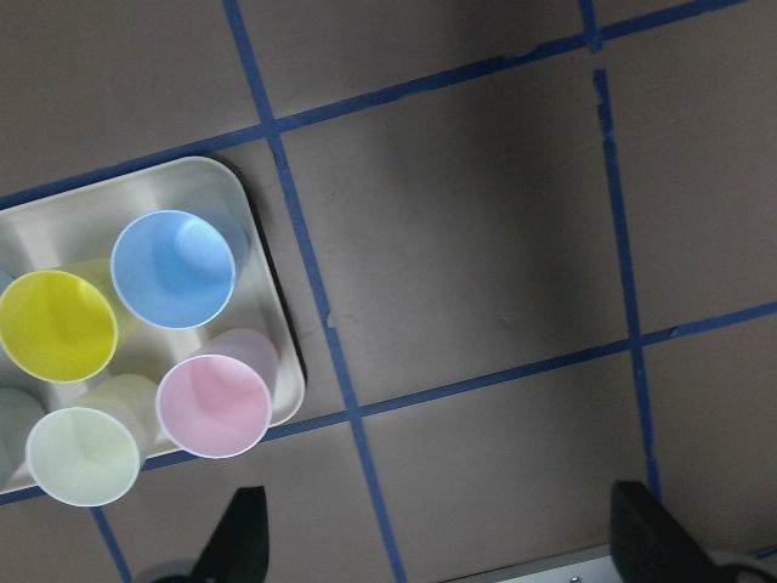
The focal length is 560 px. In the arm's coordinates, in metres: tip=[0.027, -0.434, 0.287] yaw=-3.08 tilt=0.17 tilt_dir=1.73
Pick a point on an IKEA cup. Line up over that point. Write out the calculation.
IKEA cup: pixel (174, 264)
Spot straight below the gripper: (400, 266)
Gap right in the image ≈ -0.162 m
Gap up in the image ≈ 0.014 m
Image right, in the arm's axes = (cos(yaw), sin(yaw)) = (cos(-3.08), sin(-3.08)) = (-0.998, -0.062)
Image up, in the arm's axes = (-sin(yaw), cos(yaw)) = (0.062, -0.998)
Move = gap right × image right + gap up × image up = -0.162 × (-0.998, -0.062) + 0.014 × (0.062, -0.998) = (0.163, -0.004) m
New position = tip + move = (0.027, -0.434) + (0.163, -0.004) = (0.190, -0.438) m
Distance to move = √(0.163² + (-0.004)²) = 0.163 m
Lined up to begin with (within 0.02 m)? 0.163 ≥ 0.02, so no
